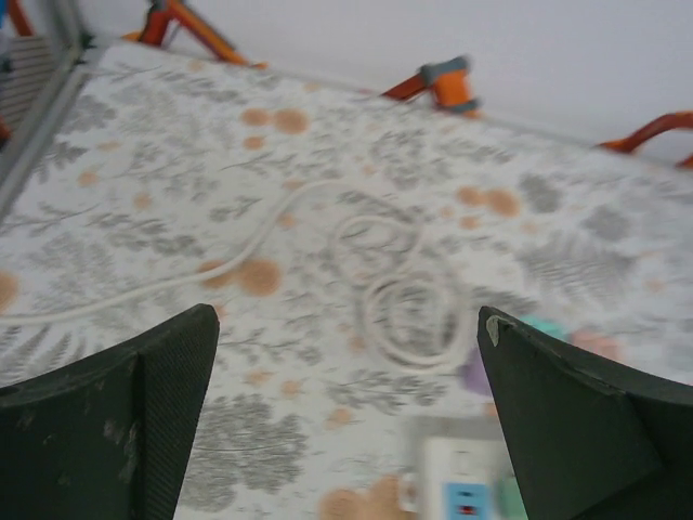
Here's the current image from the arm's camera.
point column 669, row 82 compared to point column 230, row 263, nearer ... point column 230, row 263
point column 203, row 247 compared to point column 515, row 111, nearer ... point column 203, row 247
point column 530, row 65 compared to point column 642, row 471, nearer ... point column 642, row 471
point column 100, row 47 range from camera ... 510 mm
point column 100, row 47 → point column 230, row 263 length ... 344 mm
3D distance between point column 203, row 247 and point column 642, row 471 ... 379 mm
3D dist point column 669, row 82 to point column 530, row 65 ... 175 mm
